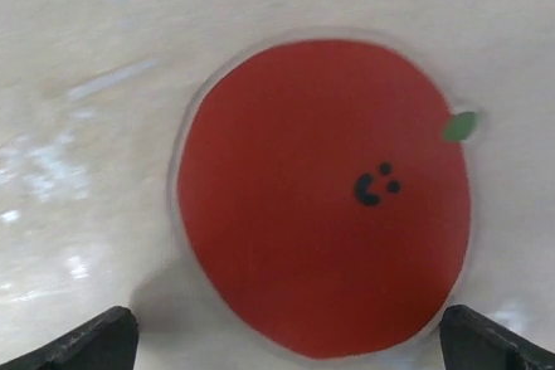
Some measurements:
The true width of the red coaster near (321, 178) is 7.6 cm.
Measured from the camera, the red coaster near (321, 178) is 14.2 cm away.
